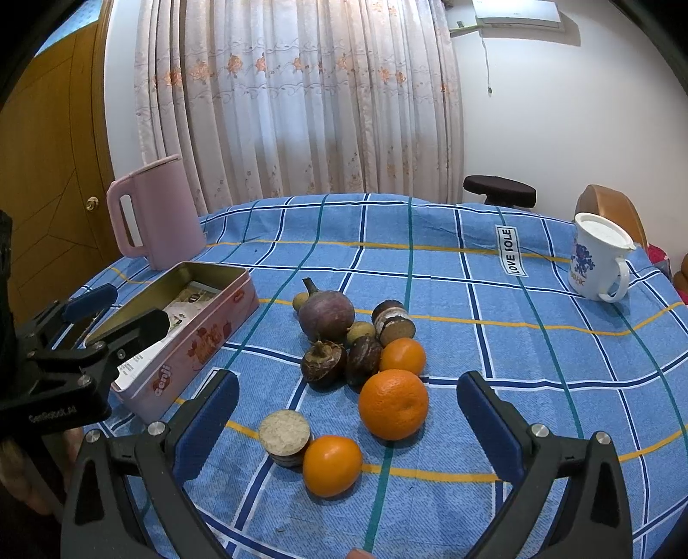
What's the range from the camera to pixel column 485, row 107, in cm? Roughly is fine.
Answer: 167 cm
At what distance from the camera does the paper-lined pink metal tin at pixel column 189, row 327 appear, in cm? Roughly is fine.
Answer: 21 cm
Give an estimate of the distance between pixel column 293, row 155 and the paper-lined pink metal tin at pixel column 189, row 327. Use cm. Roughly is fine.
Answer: 122 cm
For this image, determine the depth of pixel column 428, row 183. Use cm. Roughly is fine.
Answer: 192 cm
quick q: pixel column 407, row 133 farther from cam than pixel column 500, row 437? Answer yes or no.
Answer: yes
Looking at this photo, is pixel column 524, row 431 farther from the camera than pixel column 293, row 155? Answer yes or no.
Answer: no
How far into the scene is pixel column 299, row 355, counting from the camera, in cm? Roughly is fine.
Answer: 24 cm
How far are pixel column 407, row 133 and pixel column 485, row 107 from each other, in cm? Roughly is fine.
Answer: 99 cm
